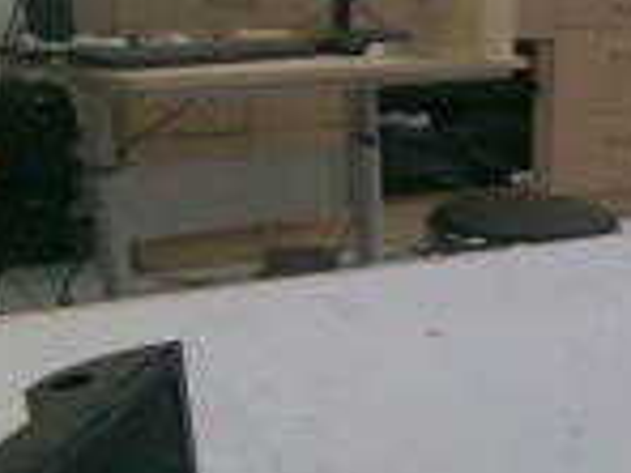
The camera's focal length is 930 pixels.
In this photo, of the spot at (599, 377) and the spot at (151, 253), the one closer to the camera is the spot at (599, 377).
From the look of it, the spot at (14, 172) is 250 cm from the camera.
In this image, the depth of the spot at (66, 206) is roughly 253 cm.
The distance between the lens and the spot at (530, 138) is 295 cm.
The estimated distance from the spot at (185, 108) to the spot at (14, 172) is 44 cm.
